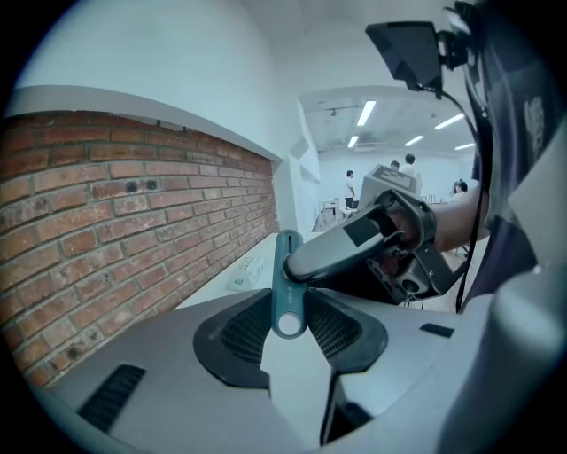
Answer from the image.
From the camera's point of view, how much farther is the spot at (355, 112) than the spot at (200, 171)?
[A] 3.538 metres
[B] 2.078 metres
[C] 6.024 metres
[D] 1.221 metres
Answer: [B]
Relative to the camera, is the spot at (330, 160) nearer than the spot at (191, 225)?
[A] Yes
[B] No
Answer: [B]
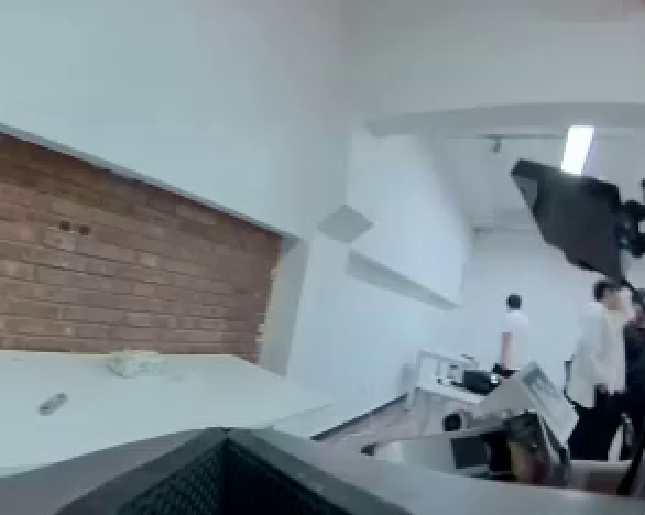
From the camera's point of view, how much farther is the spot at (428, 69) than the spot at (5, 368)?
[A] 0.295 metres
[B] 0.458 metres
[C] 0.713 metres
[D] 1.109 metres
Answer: [D]
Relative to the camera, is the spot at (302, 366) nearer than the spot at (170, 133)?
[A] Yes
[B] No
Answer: [B]
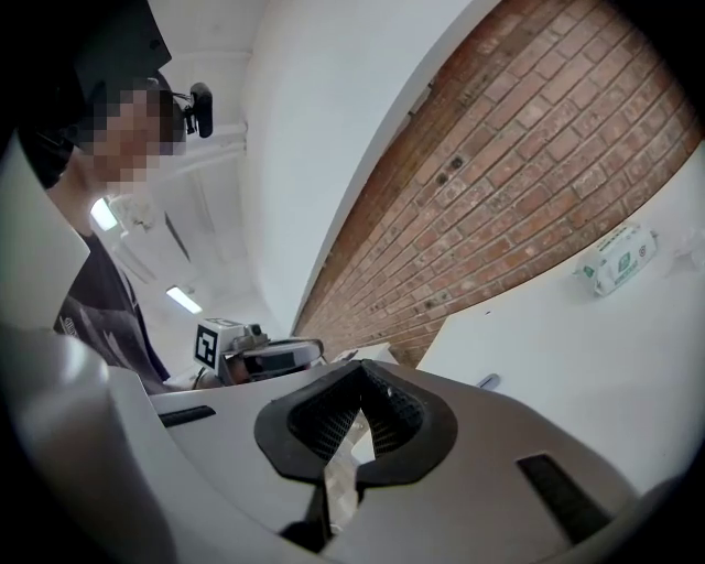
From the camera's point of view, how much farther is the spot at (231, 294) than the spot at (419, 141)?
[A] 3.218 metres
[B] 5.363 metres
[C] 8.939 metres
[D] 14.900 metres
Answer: [A]
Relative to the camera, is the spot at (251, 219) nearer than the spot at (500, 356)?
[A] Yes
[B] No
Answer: [B]
